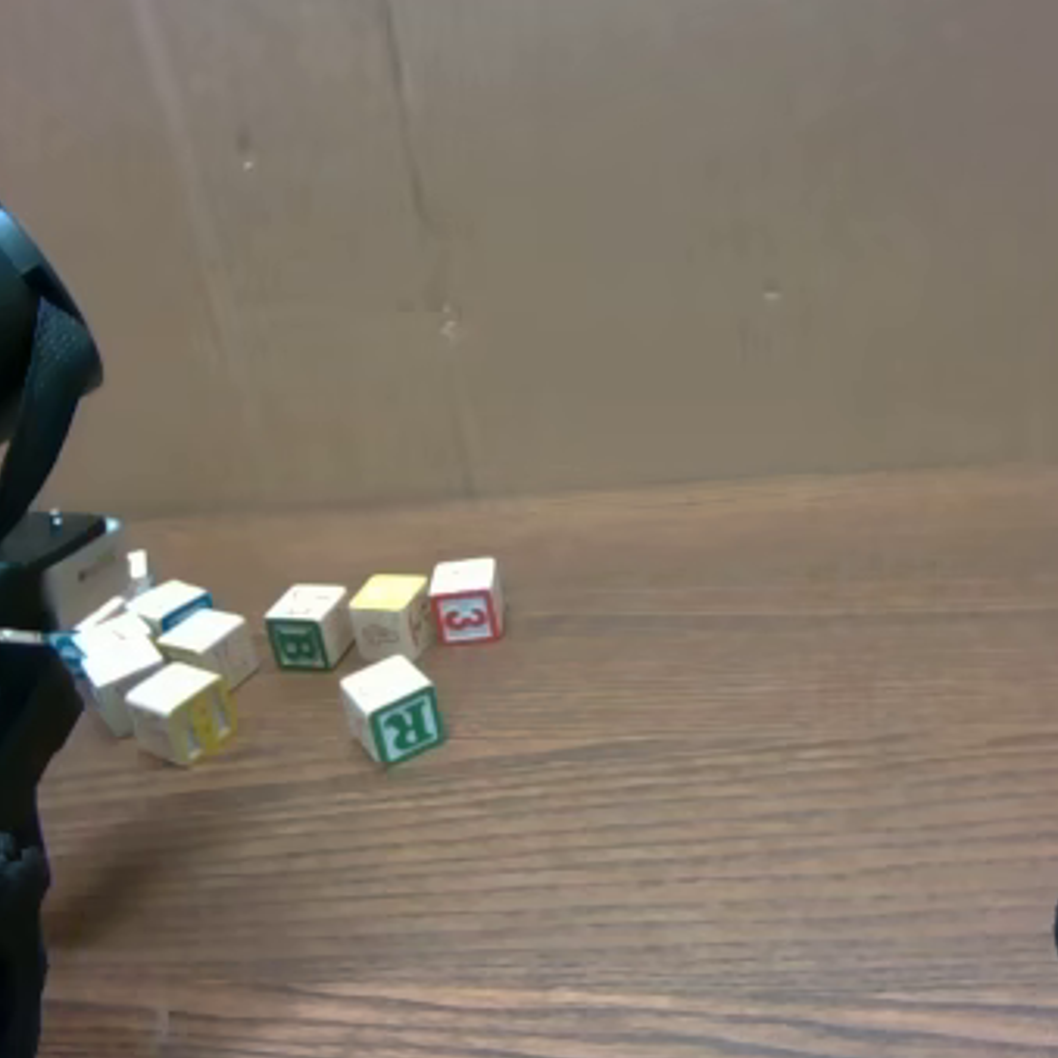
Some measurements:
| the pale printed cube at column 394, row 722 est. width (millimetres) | 37 |
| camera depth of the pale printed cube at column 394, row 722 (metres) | 0.407 |
